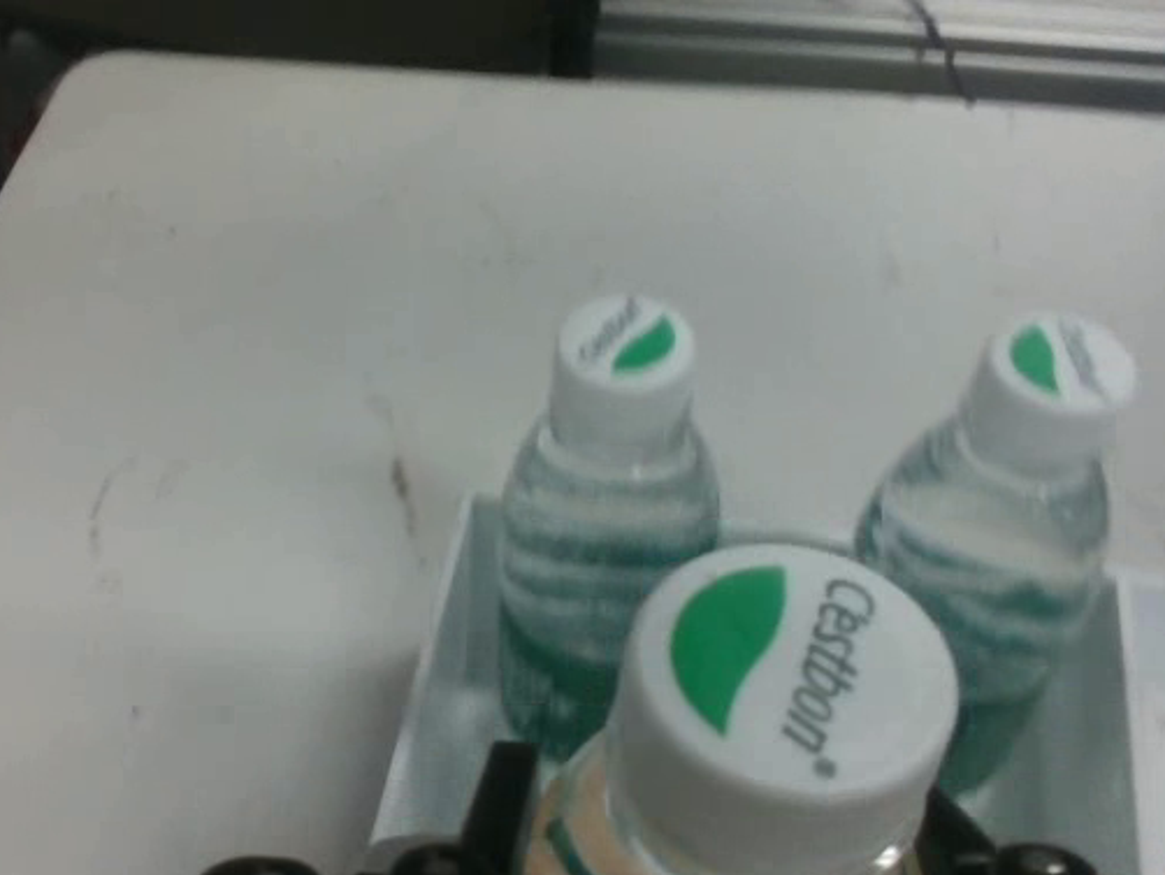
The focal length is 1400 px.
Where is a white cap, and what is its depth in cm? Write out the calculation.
Location: (1052, 384)
Edges: (1014, 470), (1083, 321)
Size in pixels = sqrt((1083 - 1014)^2 + (470 - 321)^2) = 164 px
Real size ≈ 3.7 cm
Distance = focal length * real size / size in pixels = 1400 * 3.7 / 164 = 31.6 cm
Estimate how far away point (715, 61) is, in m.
0.818
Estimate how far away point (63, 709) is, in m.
0.490
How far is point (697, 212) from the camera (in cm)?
64.8
